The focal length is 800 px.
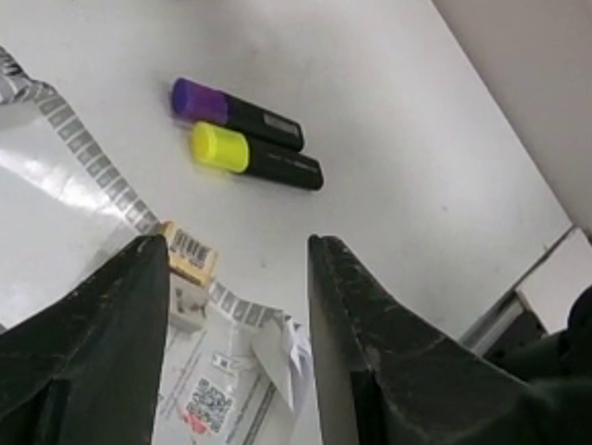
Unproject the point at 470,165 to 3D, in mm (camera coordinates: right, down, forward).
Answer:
(159, -53, 739)

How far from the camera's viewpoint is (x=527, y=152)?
33.44 inches

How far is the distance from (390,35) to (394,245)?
0.799 feet

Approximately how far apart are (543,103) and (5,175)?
629 millimetres

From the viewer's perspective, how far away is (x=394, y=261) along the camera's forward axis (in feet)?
1.907

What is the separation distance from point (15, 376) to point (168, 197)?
1.220 ft

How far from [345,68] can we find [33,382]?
0.598 m

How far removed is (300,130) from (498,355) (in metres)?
0.221

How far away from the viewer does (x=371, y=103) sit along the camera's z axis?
66.3 cm

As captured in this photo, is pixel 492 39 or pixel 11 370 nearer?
pixel 11 370

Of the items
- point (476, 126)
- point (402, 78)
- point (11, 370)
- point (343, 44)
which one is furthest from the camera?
point (476, 126)

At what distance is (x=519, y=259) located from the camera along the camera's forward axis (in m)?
0.721

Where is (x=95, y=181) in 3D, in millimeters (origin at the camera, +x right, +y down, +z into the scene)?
(-97, -20, 384)

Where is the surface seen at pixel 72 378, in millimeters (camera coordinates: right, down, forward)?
(-23, 16, 84)

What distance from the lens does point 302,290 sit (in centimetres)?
49.8

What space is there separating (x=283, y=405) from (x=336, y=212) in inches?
7.24

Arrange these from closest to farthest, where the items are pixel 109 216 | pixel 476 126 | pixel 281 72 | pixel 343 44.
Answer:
1. pixel 109 216
2. pixel 281 72
3. pixel 343 44
4. pixel 476 126

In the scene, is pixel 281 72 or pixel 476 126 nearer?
pixel 281 72

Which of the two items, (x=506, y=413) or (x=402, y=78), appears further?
(x=402, y=78)

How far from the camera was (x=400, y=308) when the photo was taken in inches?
4.17

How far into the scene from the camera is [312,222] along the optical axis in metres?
0.534

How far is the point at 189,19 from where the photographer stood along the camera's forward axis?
53.6 centimetres

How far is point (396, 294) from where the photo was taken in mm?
565
